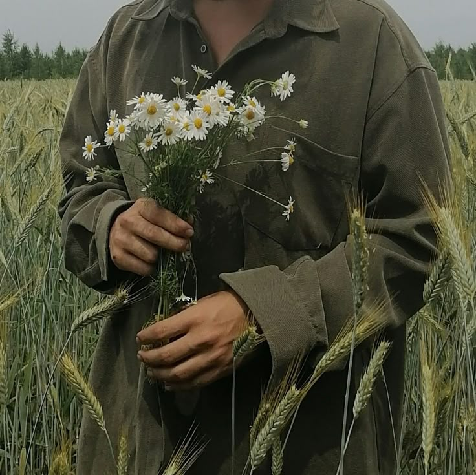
- Which one is less deep in the scene, the wheat ear seen at [359, 257] or the jacket chest pocket? Format: JSON
- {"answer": "wheat ear"}
- How far away from the viewer does the bouquet of daisies sit? Use m. Format: JSON
- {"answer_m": 1.28}
- what depth is the rolled-up cuff seen at [275, 313] at
Use m. Format: JSON
- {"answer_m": 1.32}
- what is distance of the point at [149, 236] to the camera
Use m. Format: JSON
- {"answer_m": 1.34}
- How far is the point at [86, 276] from where the picture was taken? Use m. Format: JSON
- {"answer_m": 1.52}
- What's the distance between the jacket chest pocket seen at [308, 194] and the wheat ear seen at [359, 257]? Use m. Format: JSON
- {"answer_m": 0.33}
